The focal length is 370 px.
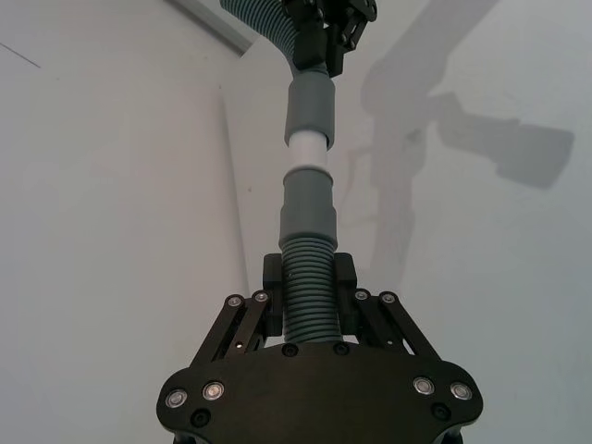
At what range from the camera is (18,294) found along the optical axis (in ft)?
1.064

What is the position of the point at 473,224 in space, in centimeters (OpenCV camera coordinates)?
(16.1, 0.1, 32.8)

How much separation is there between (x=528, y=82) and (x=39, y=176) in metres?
0.510

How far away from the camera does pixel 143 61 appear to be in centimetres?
59.7

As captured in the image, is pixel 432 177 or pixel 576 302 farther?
pixel 432 177

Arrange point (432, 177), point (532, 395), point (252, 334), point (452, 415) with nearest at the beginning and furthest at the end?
point (452, 415) < point (252, 334) < point (532, 395) < point (432, 177)

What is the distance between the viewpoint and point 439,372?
0.380ft

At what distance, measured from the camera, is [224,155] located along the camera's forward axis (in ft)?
2.214

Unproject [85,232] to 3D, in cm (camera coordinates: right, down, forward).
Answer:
(-23.4, 1.0, 40.4)

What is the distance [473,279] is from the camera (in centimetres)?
30.7

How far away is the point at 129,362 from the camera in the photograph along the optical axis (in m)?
0.361

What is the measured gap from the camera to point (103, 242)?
0.413m

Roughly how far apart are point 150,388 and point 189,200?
282mm

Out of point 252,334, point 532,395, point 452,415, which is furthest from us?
point 532,395

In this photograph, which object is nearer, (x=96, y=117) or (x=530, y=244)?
(x=530, y=244)

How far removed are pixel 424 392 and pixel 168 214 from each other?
1.532 feet

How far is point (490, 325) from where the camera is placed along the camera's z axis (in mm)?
284

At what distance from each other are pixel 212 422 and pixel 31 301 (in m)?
0.313

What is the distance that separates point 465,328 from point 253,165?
1.342ft

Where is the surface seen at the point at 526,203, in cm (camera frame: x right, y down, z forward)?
(19.7, -1.7, 30.6)

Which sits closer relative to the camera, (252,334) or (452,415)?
(452,415)

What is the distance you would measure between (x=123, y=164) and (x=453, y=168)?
16.06 inches

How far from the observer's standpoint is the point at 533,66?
1.137 feet
